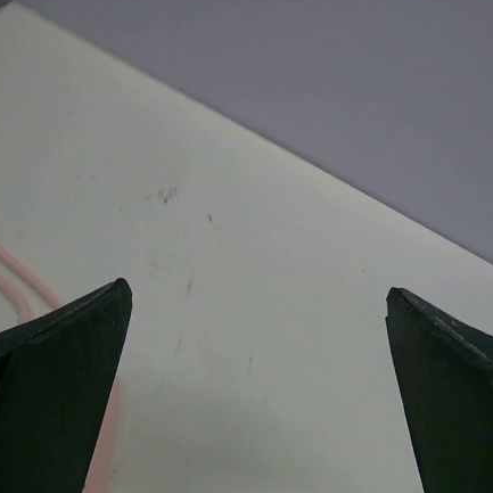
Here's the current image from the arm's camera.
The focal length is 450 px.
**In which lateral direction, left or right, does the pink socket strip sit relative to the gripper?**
Left

